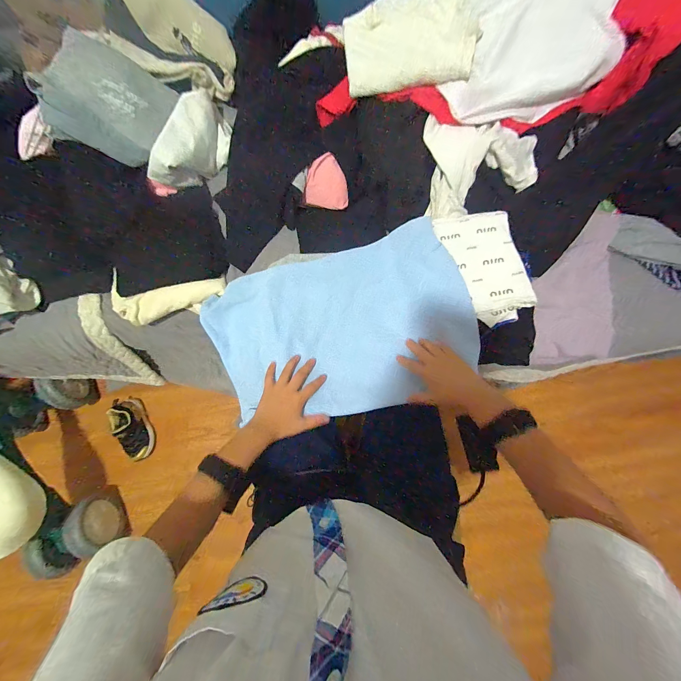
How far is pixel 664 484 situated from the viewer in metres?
0.67

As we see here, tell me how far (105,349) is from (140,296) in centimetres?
19.1

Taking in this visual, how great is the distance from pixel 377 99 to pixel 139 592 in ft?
2.27

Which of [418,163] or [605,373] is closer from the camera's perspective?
[418,163]

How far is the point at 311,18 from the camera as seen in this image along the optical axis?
0.55 m

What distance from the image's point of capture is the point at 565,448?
0.94 m

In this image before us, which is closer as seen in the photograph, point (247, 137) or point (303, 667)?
point (303, 667)

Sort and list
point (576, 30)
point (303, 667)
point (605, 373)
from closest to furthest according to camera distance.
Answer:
1. point (303, 667)
2. point (576, 30)
3. point (605, 373)

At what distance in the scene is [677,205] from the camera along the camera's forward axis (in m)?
0.51

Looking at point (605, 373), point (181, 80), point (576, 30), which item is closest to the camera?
point (576, 30)

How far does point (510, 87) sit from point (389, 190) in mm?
242

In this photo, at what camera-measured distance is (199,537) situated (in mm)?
333

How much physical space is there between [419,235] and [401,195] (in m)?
0.12

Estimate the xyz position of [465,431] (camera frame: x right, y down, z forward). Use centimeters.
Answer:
(16.4, 12.0, 37.6)

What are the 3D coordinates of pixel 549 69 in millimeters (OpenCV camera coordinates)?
(338, -438, 463)

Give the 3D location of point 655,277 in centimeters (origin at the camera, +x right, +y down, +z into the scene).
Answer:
(60.7, -12.2, 55.1)

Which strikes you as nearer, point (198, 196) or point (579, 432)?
point (198, 196)

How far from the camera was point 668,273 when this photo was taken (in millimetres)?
542

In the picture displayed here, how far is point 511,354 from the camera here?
461mm

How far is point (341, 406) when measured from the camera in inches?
18.35

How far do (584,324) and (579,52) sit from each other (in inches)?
17.22

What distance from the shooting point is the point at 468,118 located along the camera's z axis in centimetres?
48.7

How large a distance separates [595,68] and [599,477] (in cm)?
93.4
